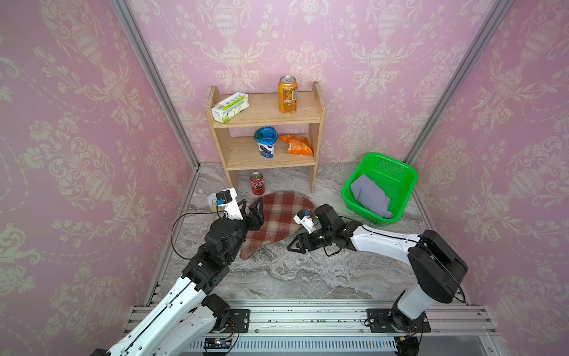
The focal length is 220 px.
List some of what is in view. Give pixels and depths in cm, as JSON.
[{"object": "lavender skirt", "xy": [370, 195], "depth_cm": 99.6}, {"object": "wooden two-tier shelf", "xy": [237, 154], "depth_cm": 97.3}, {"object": "small black circuit board", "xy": [209, 343], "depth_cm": 74.3}, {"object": "black power connector", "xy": [405, 345], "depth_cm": 74.2}, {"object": "orange snack bag", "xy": [297, 145], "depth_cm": 91.8}, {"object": "orange drink can", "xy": [288, 95], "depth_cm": 72.4}]
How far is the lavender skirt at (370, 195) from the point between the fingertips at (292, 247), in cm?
43.6
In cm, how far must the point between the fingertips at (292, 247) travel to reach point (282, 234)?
10.7
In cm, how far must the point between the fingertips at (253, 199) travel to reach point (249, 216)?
11.6
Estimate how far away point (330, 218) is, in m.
0.69
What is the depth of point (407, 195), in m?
0.98
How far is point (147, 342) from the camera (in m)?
0.42
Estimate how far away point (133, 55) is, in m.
0.79
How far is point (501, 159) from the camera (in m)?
0.72
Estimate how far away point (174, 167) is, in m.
1.06
